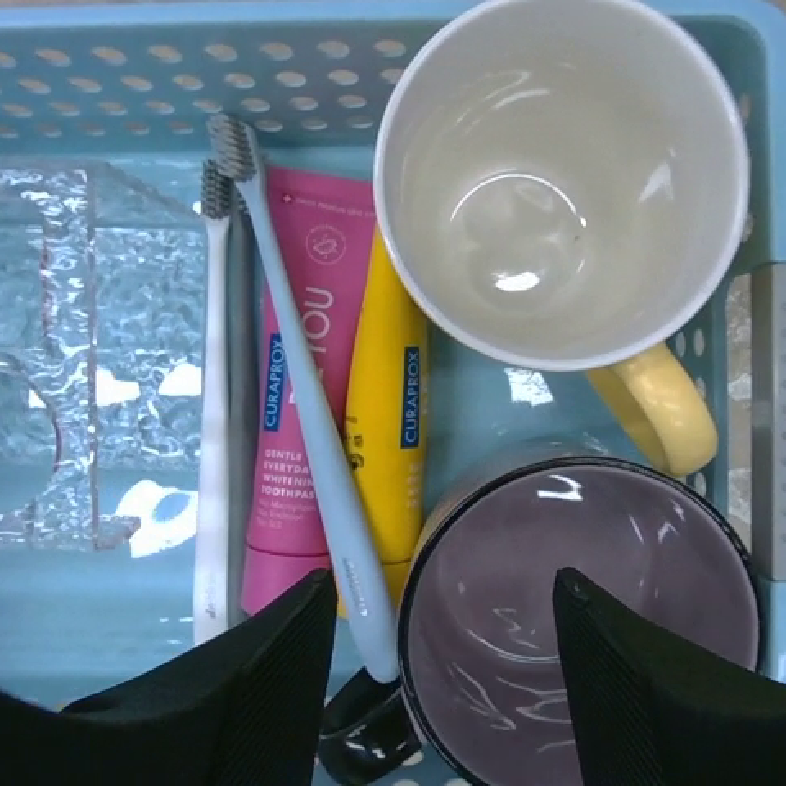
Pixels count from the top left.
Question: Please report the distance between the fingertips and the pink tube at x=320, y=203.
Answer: roughly 0.145 metres

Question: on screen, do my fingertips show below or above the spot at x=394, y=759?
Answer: above

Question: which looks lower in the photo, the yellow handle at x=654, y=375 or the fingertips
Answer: the fingertips

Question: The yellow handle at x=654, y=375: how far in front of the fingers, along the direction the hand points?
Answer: roughly 0.040 metres

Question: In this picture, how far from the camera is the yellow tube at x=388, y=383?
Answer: roughly 0.222 metres

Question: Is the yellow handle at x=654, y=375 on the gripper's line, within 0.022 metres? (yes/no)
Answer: no

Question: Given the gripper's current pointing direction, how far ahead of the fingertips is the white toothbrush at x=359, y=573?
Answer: roughly 0.042 metres

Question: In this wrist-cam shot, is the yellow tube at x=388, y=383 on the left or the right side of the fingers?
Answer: left

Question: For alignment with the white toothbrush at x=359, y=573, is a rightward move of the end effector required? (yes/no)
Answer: no

